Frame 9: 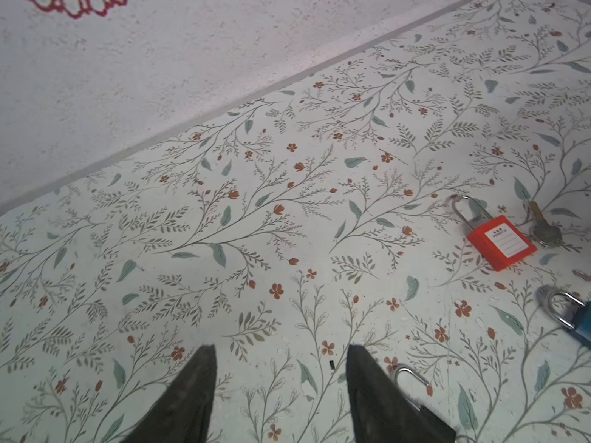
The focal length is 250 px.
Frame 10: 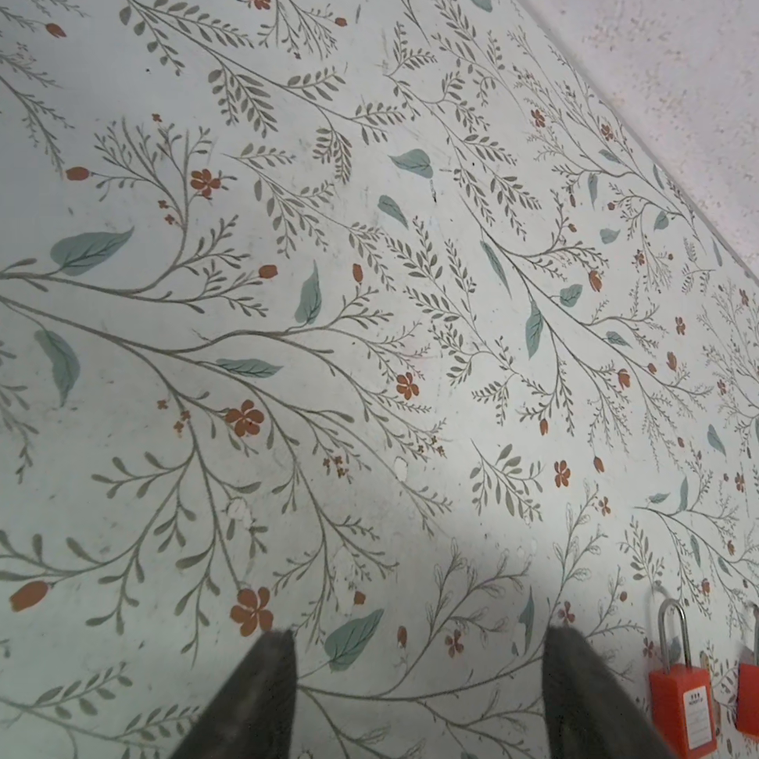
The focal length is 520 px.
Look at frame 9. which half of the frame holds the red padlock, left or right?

right

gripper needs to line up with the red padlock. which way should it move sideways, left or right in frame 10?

right

